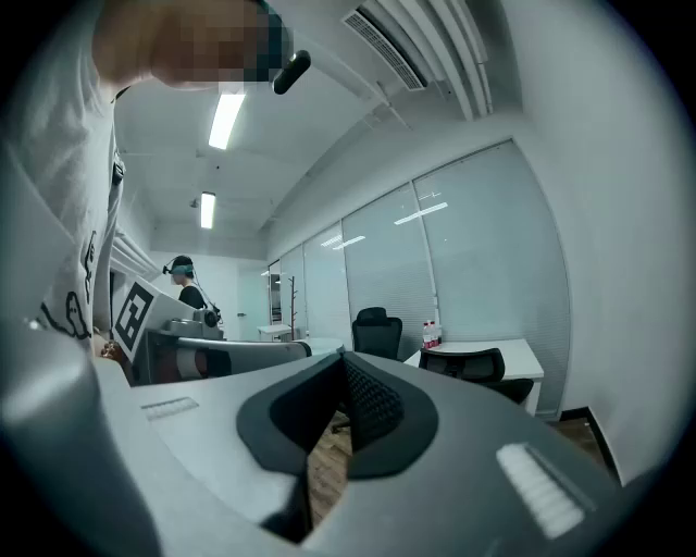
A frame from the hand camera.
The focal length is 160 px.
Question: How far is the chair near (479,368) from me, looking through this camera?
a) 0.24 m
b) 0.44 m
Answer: b

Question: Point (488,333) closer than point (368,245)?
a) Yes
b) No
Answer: a

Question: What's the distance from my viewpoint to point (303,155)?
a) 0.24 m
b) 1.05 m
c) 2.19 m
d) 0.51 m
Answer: c

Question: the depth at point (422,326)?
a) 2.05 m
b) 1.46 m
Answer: b

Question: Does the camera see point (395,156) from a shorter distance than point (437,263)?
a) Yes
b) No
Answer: b

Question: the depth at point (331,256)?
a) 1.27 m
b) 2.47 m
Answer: b

